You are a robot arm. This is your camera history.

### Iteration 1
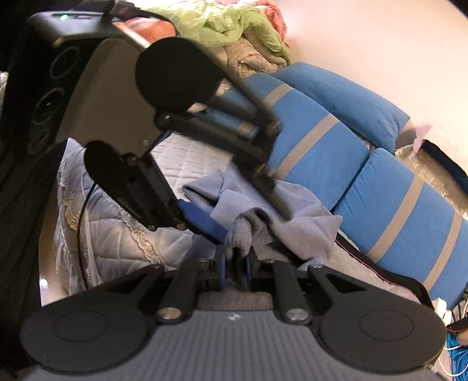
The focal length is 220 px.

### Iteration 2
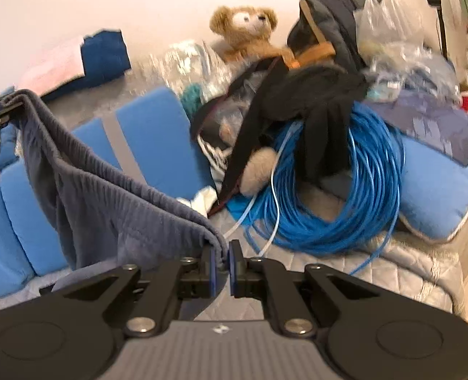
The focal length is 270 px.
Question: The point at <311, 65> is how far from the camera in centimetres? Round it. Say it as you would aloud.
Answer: Sixty-six centimetres

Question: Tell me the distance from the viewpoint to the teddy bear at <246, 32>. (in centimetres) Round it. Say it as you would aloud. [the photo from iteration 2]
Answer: Eighty-two centimetres

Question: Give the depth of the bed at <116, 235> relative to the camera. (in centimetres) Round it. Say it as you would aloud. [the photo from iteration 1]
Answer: Twenty centimetres

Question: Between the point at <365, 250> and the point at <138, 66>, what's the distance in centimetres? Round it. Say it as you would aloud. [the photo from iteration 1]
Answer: Sixty-eight centimetres

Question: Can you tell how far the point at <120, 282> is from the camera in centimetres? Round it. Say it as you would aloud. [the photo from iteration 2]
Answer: Seven centimetres

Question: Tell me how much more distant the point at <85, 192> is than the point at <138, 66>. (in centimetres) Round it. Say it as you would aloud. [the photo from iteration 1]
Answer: Fifteen centimetres

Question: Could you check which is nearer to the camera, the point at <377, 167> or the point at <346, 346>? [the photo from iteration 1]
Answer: The point at <346, 346>

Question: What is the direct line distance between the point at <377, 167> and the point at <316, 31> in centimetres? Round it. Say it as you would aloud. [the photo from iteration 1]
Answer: Ninety-five centimetres

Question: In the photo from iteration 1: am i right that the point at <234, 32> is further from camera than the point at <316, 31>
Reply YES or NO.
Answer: NO

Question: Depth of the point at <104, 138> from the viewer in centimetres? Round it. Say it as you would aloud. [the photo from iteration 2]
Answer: Sixty-three centimetres

